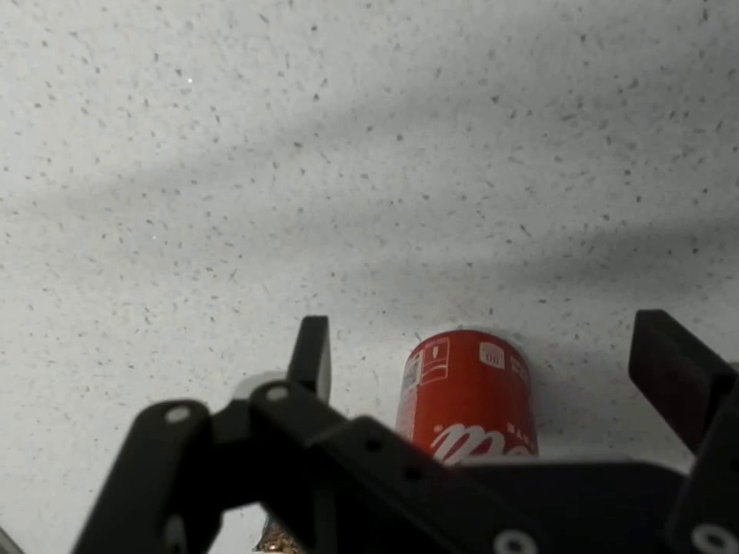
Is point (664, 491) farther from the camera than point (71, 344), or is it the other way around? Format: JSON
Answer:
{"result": "point (71, 344)"}
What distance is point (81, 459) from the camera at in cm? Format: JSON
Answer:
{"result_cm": 35.2}
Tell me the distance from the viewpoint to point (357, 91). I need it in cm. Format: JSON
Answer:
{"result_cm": 19.7}
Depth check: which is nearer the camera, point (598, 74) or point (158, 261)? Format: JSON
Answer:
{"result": "point (598, 74)"}
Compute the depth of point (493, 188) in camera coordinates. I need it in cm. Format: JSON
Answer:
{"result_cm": 20.9}
